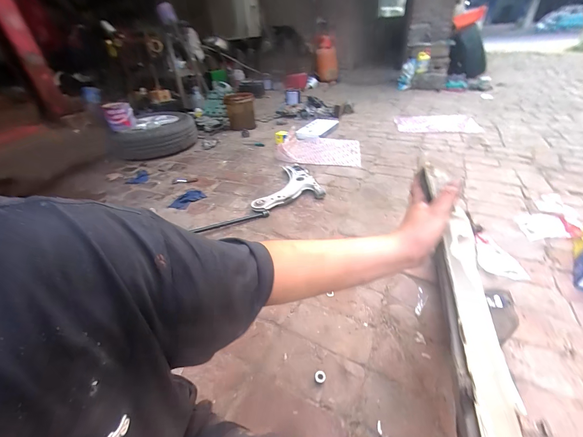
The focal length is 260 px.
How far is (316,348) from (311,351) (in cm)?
1.4

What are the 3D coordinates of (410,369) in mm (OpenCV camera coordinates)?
(282, 359, 619)

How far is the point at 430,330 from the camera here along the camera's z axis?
701 millimetres

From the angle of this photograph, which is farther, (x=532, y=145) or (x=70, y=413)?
(x=532, y=145)

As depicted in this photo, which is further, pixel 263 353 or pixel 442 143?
pixel 442 143

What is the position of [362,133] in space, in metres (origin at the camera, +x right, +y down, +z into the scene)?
(0.521, -0.624, 1.919)

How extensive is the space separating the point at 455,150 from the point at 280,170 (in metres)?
1.053

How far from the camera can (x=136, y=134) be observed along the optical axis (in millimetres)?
1750

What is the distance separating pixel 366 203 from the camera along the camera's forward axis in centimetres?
120.9

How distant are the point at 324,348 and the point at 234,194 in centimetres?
89.9

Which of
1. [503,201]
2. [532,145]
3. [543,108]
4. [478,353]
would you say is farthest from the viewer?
[543,108]

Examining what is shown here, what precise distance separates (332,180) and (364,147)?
1.739 feet

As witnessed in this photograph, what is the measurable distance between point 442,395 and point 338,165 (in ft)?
3.830

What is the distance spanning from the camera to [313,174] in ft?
4.724

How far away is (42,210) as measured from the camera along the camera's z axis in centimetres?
17.6

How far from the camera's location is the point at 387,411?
0.554m

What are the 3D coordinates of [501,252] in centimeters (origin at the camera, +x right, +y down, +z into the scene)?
(72.0, 11.7, 89.2)

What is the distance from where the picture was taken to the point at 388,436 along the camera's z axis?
20.15 inches

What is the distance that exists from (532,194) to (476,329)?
45.27 inches

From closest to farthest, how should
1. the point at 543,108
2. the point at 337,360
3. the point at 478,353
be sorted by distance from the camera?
1. the point at 478,353
2. the point at 337,360
3. the point at 543,108

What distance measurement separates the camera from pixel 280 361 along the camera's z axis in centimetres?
64.3

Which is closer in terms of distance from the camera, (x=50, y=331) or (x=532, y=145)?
(x=50, y=331)

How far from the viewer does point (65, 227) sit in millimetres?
176
